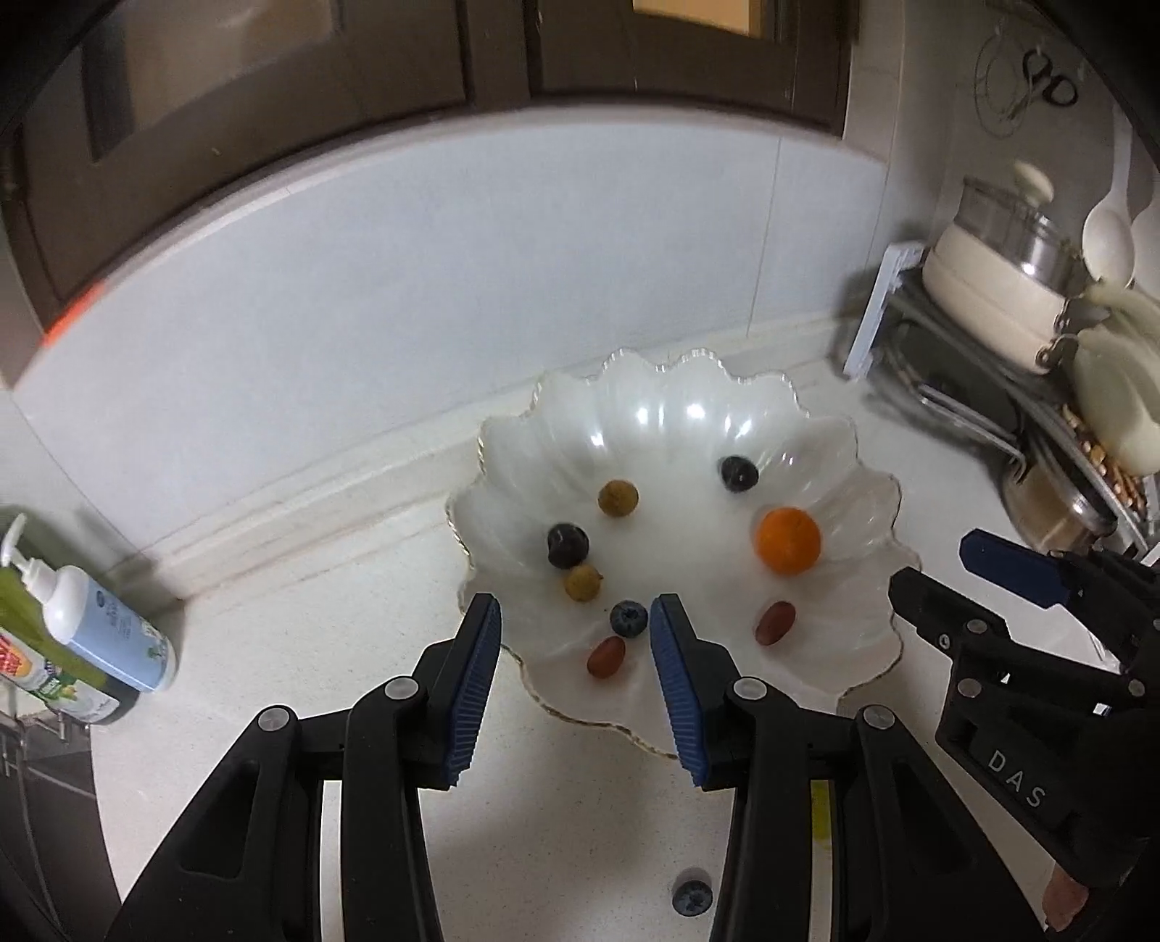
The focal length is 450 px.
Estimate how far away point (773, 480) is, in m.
0.316
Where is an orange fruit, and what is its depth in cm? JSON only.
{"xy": [787, 541], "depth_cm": 26.2}
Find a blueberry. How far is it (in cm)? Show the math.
Position in the image: (565, 538)
Opposite edges: (568, 523), (568, 569)
Apparent span = 569 - 523 = 46 px
Physical span ~ 2.9 cm
Depth = focal length * physical span / apparent span = 450 * 2.9 / 46 = 28.4 cm
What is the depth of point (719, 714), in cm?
7.2
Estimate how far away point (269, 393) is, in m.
0.232
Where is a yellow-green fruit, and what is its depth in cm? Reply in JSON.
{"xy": [618, 498], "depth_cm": 30.0}
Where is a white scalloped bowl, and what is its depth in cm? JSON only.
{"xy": [642, 423], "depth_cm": 33.8}
